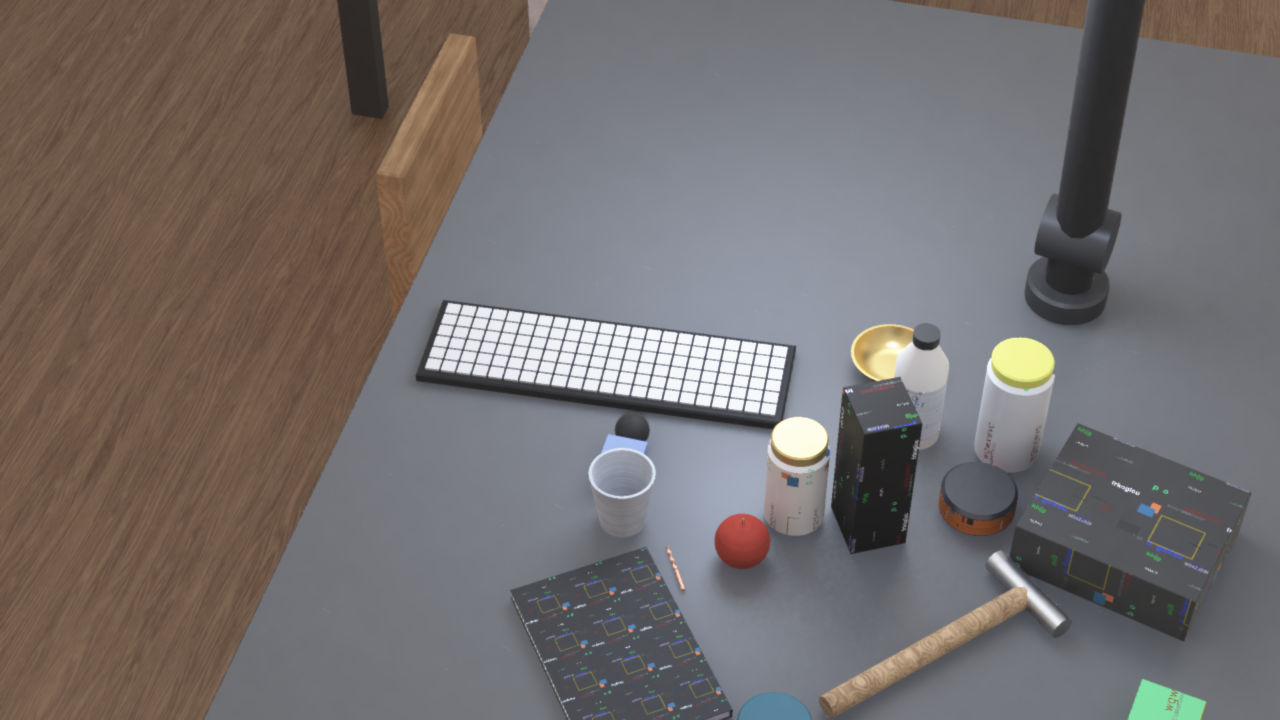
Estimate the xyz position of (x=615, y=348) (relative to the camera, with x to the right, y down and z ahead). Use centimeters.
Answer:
(-2.9, -1.4, 247.0)

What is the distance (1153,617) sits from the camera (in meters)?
2.19

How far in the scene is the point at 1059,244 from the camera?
8.040 ft

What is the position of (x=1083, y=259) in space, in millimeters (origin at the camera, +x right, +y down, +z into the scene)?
(522, -118, 2448)

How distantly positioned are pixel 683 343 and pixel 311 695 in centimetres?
63.0

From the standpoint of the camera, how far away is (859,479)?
7.160ft

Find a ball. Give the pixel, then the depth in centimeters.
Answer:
(632,427), 235.4 centimeters

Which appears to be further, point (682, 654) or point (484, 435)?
point (484, 435)

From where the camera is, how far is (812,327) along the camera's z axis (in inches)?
99.15

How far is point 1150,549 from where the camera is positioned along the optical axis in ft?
7.18

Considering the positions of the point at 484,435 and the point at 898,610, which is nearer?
the point at 898,610

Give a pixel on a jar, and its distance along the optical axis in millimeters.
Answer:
(1014, 404), 2269 millimeters

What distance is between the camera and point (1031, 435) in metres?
2.31

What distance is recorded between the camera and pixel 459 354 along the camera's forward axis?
8.081 ft

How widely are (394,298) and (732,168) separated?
2.815 feet

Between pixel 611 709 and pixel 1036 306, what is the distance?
77.6 centimetres

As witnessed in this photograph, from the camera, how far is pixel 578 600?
2211 millimetres

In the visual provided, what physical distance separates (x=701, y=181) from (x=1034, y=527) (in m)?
0.73

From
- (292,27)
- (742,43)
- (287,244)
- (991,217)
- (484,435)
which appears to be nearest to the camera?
(484,435)
